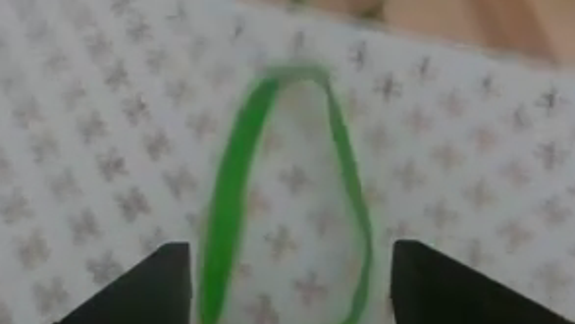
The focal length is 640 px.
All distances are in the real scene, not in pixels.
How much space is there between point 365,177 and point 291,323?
37 mm

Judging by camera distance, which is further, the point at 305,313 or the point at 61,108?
the point at 61,108

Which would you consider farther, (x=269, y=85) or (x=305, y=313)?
(x=269, y=85)

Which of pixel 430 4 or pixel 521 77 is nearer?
pixel 521 77

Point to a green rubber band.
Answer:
(285, 226)

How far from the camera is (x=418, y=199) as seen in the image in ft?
0.463

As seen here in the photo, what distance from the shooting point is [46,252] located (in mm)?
126

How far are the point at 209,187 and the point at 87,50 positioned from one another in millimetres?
50

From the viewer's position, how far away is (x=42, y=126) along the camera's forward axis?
5.57 inches

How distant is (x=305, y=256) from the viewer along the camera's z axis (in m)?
0.130

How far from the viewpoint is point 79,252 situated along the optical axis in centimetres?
12.7

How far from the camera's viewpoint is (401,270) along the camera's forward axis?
10.2cm

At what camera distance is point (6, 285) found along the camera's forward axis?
0.400 ft

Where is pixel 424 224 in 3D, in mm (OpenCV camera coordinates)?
(29, 13, 138)

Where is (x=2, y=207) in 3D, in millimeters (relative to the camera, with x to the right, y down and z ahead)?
(-60, 10, 131)

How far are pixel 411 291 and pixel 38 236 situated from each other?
0.251ft

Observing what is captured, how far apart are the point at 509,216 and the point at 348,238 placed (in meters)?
0.036

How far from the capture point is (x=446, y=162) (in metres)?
0.147
